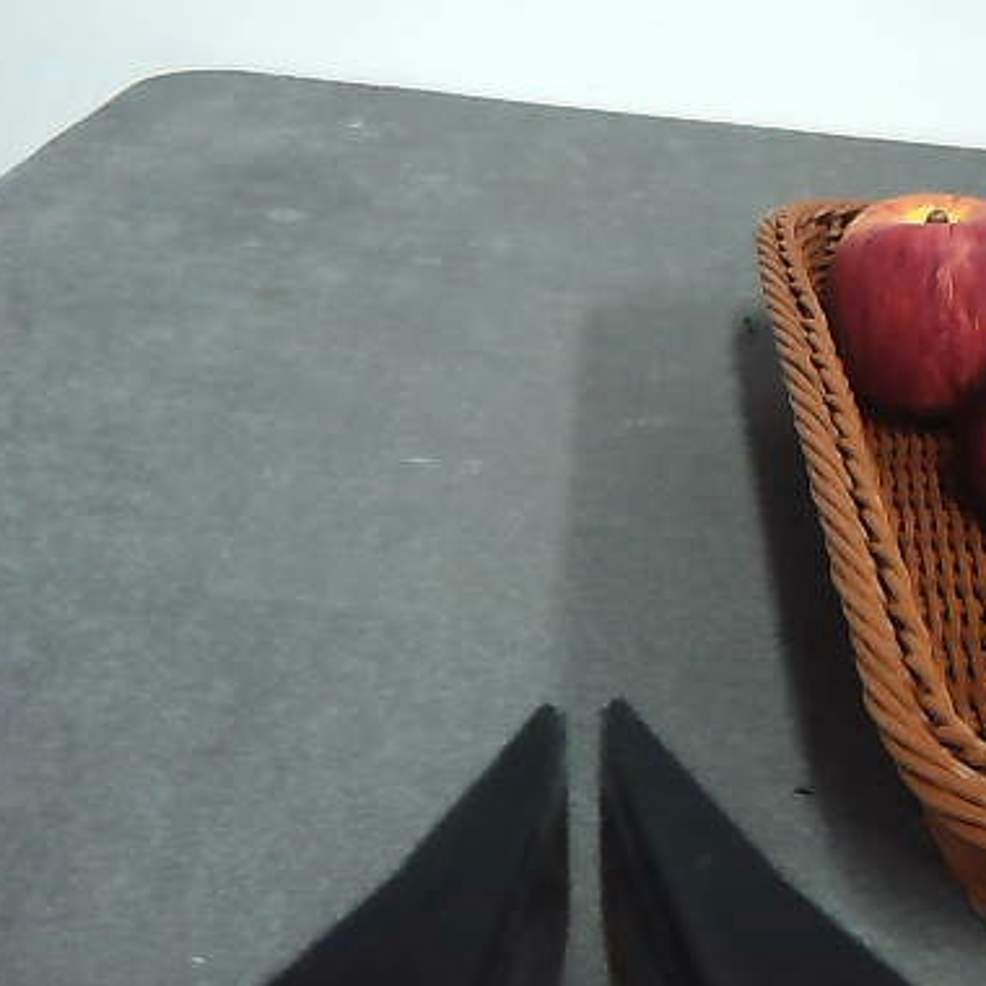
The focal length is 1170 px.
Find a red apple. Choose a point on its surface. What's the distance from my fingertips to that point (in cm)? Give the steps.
Where the fingertips would meet: at (595, 737), depth ≈ 12.3 cm
Red apple: at (937, 286), depth ≈ 36.2 cm
Ahead = object depth - fingertip depth = 36.2 - 12.3 = 23.9 cm
Right of the fingertips ≈ 10.7 cm
Down from the fingertips ≈ -8.1 cm
Total distance = √(ahead² + right² + down²) = √(23.9² + 10.7² + (-8.1)²) = 27.4 cm
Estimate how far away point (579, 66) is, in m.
0.700
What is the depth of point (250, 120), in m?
0.645
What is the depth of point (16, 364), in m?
0.402
